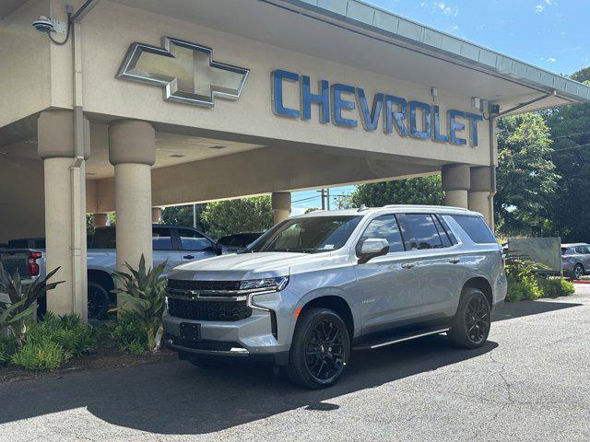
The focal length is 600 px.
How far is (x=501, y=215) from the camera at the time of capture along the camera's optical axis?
33.9 m

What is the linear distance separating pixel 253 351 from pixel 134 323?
3.35 meters

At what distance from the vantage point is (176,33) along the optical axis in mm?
9781

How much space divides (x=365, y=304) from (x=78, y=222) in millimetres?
4660

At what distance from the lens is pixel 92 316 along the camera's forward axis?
1055 centimetres

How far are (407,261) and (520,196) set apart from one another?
2667 cm

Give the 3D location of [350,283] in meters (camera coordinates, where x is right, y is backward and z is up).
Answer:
(0.60, -6.42, -0.67)

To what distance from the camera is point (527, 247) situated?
1731 cm

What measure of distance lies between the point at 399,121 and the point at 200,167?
9623 mm

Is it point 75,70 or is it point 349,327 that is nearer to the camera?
point 349,327

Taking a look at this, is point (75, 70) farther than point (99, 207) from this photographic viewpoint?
No

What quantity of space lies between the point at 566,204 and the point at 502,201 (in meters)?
6.57

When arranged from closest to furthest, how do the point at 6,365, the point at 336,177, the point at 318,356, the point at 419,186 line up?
1. the point at 318,356
2. the point at 6,365
3. the point at 336,177
4. the point at 419,186

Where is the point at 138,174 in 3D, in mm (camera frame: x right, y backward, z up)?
(-2498, -9531, 744)

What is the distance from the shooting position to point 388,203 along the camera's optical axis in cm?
3281

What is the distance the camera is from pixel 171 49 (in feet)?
31.5

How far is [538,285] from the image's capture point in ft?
49.4

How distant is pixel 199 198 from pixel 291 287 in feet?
54.6

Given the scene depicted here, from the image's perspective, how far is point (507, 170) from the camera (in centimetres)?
3192

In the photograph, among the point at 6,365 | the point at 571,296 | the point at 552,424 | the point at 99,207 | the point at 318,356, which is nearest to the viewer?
the point at 552,424

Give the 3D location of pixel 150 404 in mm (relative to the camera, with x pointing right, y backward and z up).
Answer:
(-1379, -5699, -1758)

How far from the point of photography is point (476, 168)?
53.6 ft
